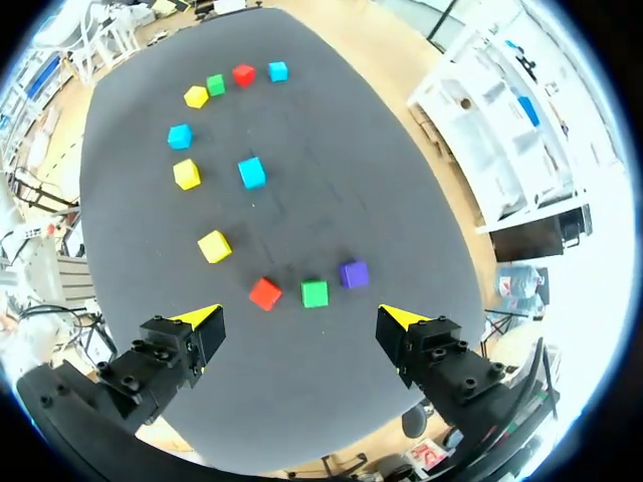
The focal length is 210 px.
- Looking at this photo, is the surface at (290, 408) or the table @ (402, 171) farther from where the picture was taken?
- The table @ (402, 171)
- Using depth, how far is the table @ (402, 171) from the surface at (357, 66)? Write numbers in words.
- One thousand six hundred five millimetres
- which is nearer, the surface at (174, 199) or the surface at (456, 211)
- The surface at (174, 199)
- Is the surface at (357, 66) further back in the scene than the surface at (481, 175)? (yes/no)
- Yes
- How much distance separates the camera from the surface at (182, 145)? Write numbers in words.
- Two hundred eighty-two millimetres
